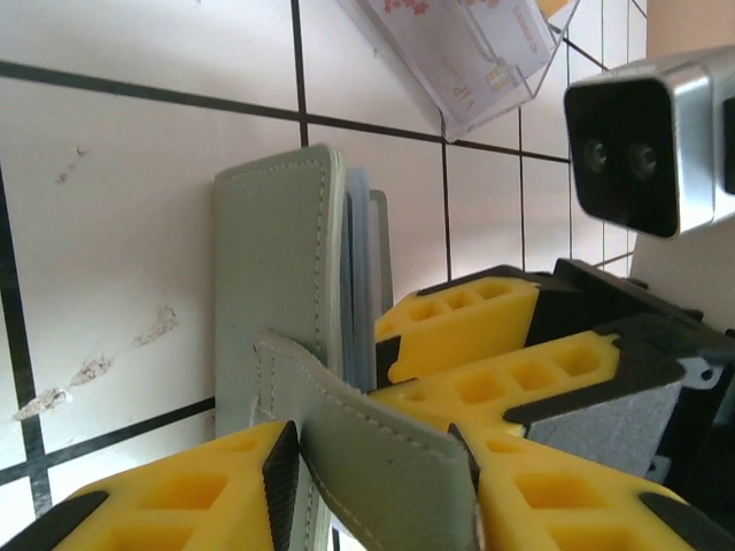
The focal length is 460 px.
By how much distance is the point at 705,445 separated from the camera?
0.363ft

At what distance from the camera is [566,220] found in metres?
0.394

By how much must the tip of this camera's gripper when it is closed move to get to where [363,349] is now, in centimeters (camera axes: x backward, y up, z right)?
(-2.0, 1.6, -0.2)

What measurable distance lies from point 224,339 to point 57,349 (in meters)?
0.044

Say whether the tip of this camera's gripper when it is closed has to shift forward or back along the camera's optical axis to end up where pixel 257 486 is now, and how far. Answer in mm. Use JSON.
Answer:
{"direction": "back", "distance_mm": 27}

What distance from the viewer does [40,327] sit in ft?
0.385

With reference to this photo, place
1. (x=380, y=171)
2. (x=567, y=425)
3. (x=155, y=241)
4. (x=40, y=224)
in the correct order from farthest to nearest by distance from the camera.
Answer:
(x=380, y=171)
(x=155, y=241)
(x=40, y=224)
(x=567, y=425)

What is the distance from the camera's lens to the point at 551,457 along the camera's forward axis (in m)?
0.073

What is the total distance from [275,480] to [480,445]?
35 millimetres

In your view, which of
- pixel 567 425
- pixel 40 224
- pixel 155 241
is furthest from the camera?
pixel 155 241

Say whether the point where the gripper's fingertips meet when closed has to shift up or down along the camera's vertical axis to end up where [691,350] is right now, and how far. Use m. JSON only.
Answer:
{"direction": "up", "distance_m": 0.018}

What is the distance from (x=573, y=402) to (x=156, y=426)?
12.0cm

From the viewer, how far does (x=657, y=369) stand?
0.099 metres

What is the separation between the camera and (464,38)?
8.29 inches

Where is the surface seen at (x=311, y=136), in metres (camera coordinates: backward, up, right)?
(-0.182, 0.057, -0.021)

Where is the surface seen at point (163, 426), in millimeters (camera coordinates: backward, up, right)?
(-142, -47, -64)

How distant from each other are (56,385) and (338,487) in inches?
3.41

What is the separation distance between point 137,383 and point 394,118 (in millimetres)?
160

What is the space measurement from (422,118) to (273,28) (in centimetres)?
9.4

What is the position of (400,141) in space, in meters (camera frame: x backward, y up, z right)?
(-0.224, 0.067, 0.017)

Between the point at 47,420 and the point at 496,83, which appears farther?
the point at 496,83

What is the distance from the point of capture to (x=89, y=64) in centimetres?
12.4

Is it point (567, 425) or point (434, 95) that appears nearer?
point (567, 425)

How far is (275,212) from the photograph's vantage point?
0.116 meters

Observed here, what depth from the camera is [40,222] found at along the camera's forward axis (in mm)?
117

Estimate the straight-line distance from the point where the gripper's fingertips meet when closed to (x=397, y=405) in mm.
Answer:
13

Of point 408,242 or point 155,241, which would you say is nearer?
point 155,241
